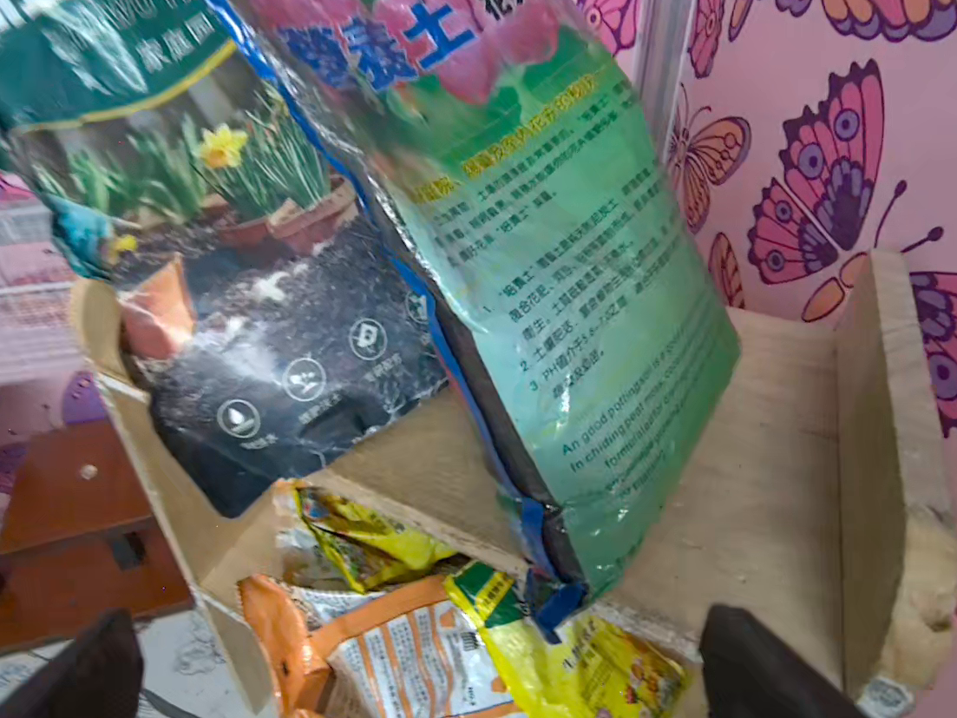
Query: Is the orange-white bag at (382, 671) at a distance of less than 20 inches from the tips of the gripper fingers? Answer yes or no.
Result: yes
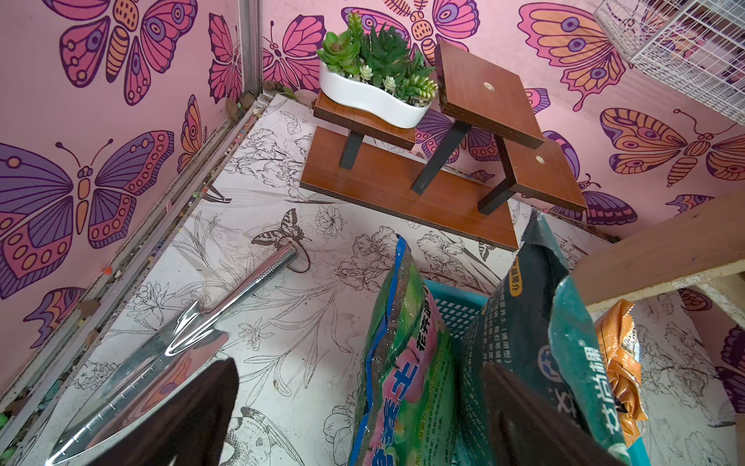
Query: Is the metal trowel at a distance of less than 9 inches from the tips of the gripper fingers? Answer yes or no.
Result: no
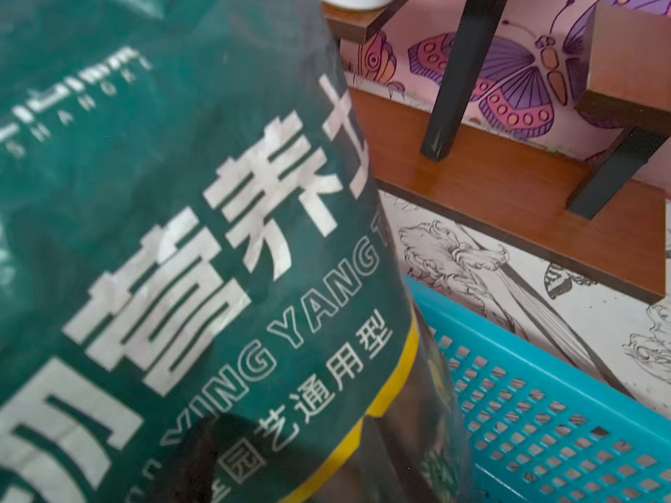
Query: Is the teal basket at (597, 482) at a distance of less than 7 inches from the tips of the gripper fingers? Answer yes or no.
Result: no
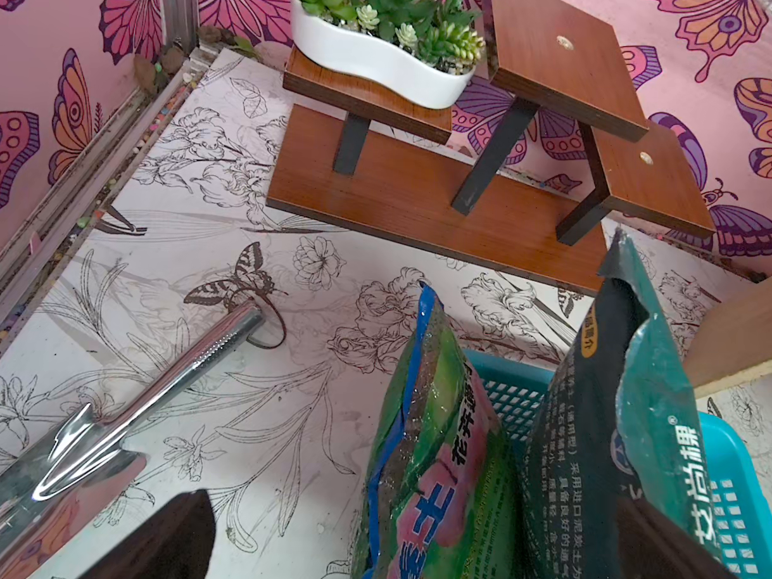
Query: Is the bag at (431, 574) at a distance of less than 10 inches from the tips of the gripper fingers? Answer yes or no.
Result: yes
